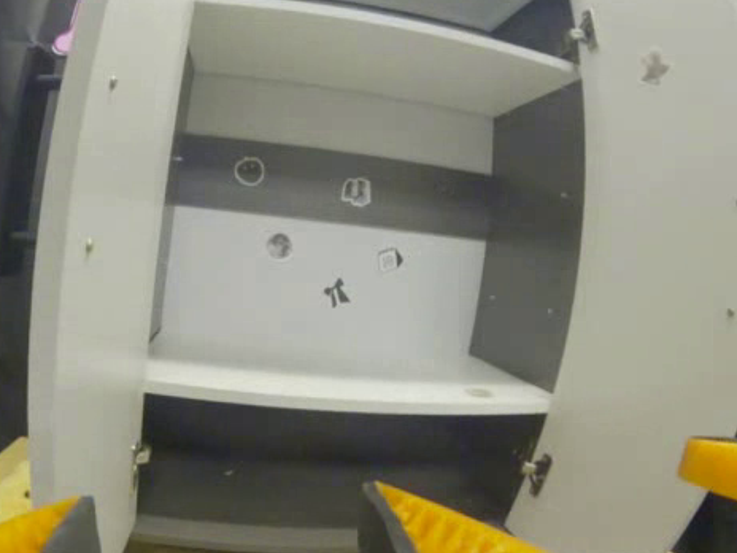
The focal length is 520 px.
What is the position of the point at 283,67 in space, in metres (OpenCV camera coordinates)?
(-0.109, -0.342, 0.669)

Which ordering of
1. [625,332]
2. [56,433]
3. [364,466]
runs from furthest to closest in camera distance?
[364,466]
[625,332]
[56,433]

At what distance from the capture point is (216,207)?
69.4cm

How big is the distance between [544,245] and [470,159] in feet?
0.741

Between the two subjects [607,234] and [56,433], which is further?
[607,234]

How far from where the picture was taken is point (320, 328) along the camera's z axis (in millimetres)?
744

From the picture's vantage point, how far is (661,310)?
0.441m

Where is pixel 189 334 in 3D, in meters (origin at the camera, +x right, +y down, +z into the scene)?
(-0.253, 0.097, 0.691)

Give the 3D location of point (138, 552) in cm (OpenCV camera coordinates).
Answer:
(-23.7, 37.1, 46.4)

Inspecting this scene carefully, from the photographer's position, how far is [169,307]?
68.4 cm

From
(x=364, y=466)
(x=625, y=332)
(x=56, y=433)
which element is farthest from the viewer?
(x=364, y=466)

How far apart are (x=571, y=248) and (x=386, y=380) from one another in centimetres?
29.0

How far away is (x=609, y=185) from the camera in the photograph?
54.0cm

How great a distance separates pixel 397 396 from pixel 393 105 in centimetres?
50.1

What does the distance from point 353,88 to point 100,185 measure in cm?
58.6

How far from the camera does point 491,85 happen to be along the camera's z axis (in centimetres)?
68.0

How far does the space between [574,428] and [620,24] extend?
1.754 ft

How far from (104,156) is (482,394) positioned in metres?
0.482

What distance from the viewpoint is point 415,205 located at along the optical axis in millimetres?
773

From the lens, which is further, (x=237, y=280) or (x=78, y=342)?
(x=237, y=280)

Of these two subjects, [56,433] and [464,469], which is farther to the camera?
[464,469]

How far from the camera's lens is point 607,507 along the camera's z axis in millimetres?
424

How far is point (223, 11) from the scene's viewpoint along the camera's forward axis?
50.5 centimetres
